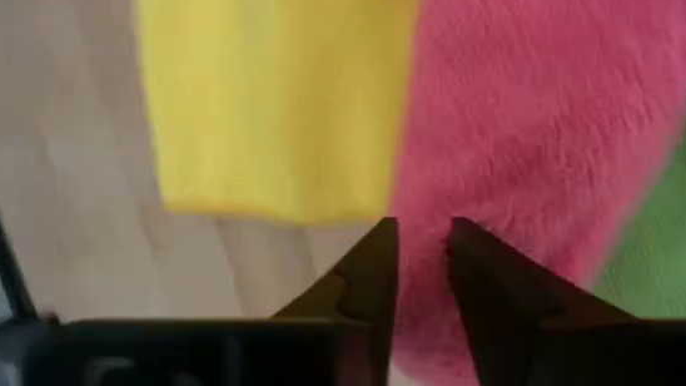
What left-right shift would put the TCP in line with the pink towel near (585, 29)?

Just about 0.039 m right.

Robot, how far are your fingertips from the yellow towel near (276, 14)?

Close to 0.107 m.

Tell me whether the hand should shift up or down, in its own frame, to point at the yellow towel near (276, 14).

Move up.

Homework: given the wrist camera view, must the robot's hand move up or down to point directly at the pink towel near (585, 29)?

The gripper should go up.

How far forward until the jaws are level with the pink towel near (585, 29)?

0.014 m.

